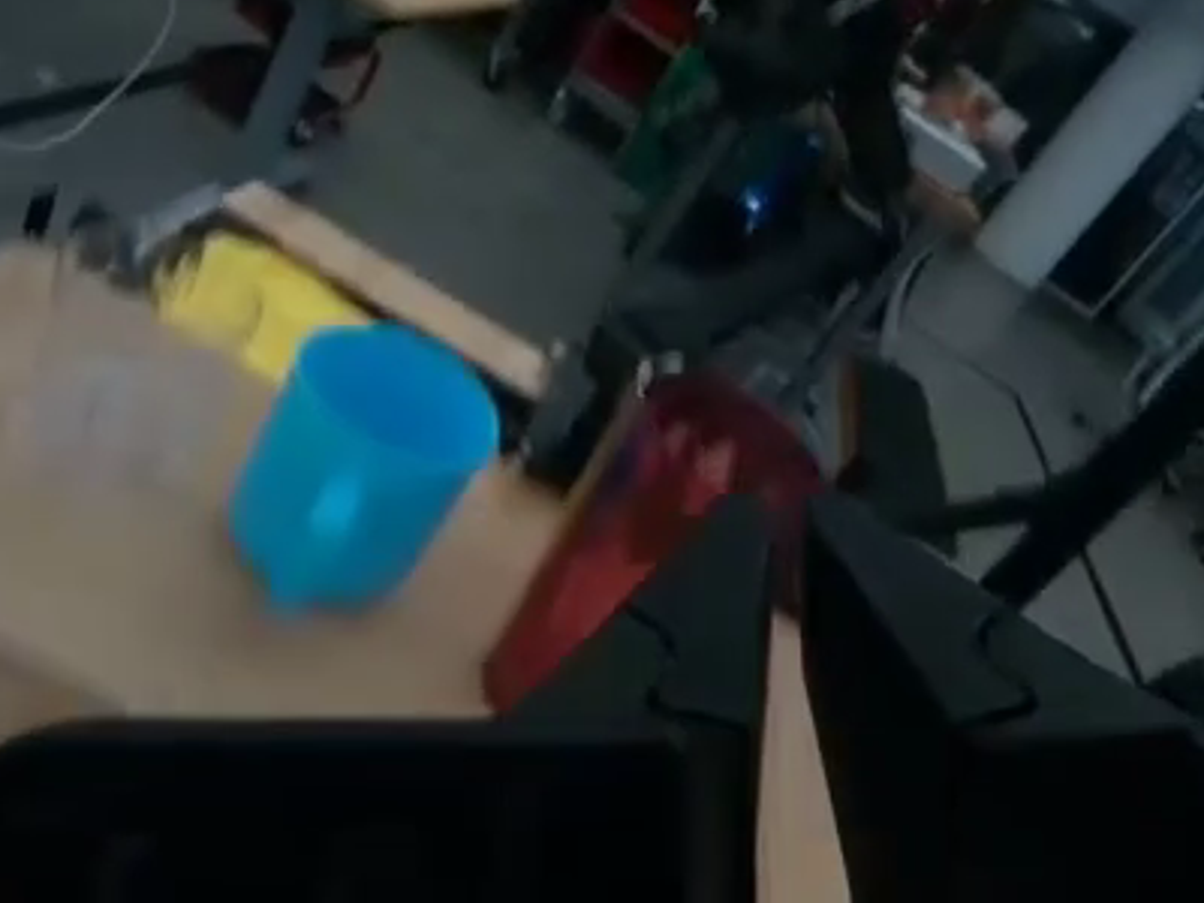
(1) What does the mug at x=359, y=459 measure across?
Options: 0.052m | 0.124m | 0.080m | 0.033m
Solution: 0.080m
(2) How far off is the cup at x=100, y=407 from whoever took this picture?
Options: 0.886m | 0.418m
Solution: 0.418m
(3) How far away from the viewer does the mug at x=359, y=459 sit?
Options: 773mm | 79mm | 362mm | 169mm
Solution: 362mm
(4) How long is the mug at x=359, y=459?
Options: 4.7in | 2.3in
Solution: 4.7in
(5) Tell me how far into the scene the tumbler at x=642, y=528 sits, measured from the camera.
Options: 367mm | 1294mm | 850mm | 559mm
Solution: 367mm
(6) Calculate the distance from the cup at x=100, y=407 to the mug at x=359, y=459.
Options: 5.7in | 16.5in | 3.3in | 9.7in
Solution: 5.7in
